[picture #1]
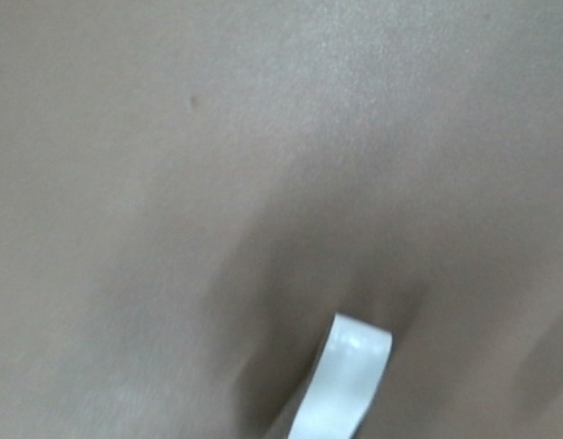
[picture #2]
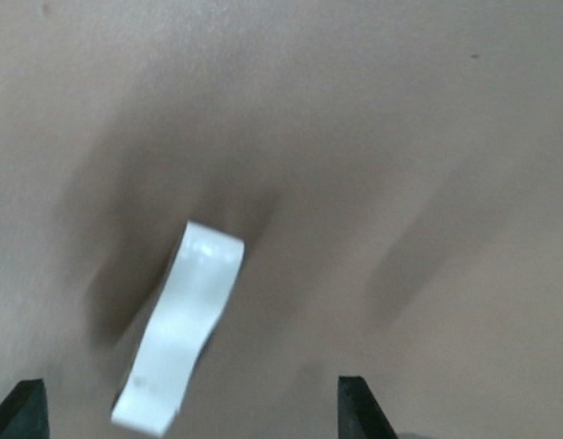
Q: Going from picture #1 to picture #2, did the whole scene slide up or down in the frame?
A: up
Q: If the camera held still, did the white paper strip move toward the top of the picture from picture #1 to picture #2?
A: yes
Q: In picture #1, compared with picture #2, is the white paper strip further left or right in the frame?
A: right
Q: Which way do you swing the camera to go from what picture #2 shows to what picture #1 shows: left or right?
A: left
